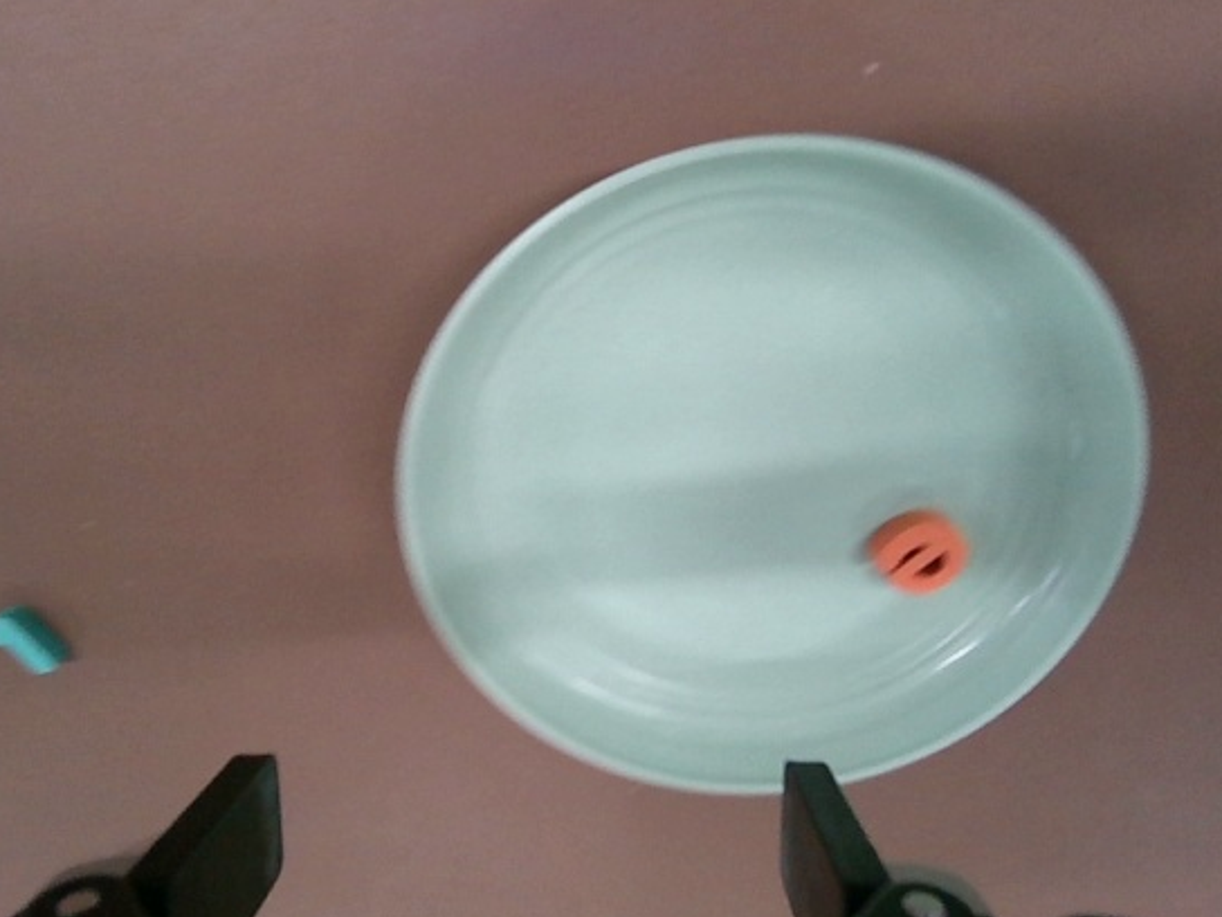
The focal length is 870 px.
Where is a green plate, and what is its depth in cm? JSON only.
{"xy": [758, 349], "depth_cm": 23.8}
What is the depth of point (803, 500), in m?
0.257
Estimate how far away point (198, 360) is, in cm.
25.5
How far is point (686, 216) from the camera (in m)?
0.219
